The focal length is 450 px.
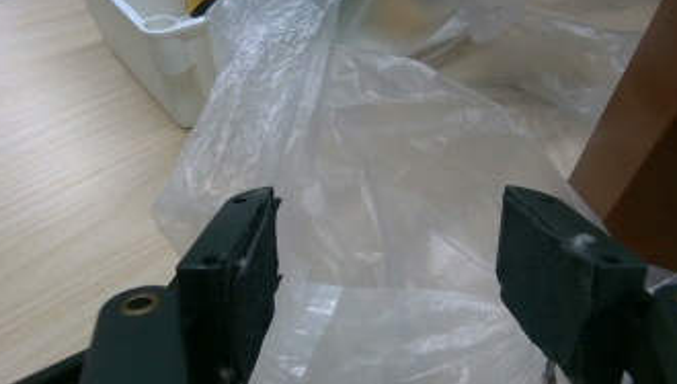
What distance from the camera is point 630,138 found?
0.452ft

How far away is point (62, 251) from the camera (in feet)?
0.740

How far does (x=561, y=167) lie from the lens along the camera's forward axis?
261 mm

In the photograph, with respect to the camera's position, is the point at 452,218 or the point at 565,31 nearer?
the point at 452,218

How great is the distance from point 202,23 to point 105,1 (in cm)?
7.7

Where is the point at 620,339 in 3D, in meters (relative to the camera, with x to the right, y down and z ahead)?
(0.046, 0.024, 0.070)

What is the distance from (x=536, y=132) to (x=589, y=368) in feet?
0.771

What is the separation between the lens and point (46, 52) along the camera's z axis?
35.5cm

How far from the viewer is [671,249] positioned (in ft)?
0.468

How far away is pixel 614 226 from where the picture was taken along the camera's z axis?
14.6 cm

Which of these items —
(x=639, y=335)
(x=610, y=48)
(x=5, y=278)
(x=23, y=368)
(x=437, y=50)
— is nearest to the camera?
(x=639, y=335)

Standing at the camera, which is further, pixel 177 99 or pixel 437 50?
pixel 437 50

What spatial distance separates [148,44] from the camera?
22.4 centimetres

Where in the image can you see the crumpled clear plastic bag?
(380, 146)

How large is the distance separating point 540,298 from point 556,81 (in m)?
0.241

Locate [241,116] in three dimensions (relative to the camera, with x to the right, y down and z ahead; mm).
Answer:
(-26, -20, 120)

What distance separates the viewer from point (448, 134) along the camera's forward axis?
158mm

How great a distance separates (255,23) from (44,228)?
17.7 centimetres
